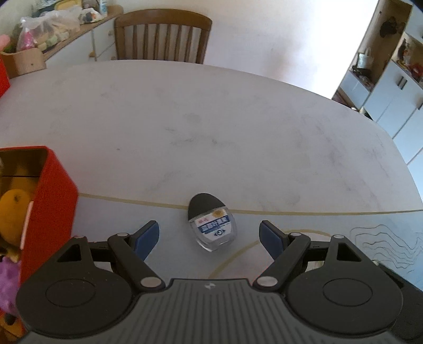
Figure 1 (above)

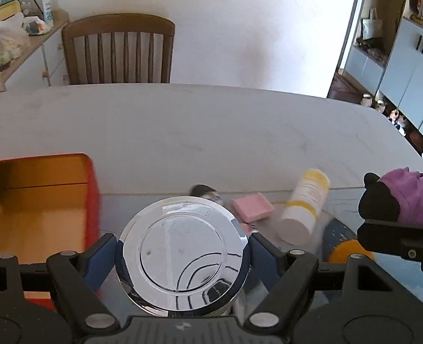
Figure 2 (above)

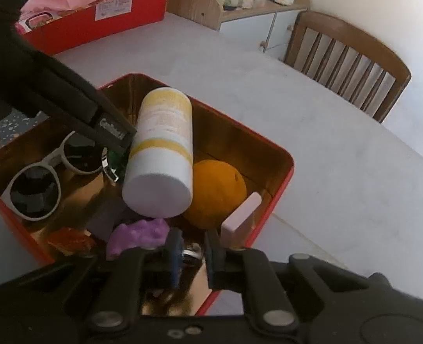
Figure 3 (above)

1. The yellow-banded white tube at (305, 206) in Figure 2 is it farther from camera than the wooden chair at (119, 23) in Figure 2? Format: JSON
{"answer": false}
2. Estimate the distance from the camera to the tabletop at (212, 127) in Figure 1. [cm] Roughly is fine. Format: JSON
{"answer_cm": 25}
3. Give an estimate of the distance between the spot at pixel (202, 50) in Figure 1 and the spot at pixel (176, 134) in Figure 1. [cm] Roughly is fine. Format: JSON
{"answer_cm": 75}
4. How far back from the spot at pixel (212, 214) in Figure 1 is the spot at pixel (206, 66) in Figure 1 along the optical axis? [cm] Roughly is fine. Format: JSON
{"answer_cm": 18}
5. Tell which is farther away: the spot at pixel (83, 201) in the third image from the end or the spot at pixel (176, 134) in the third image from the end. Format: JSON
{"answer": "spot at pixel (176, 134) in the third image from the end"}
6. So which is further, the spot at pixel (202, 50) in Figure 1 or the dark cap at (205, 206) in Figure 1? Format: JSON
{"answer": "spot at pixel (202, 50) in Figure 1"}
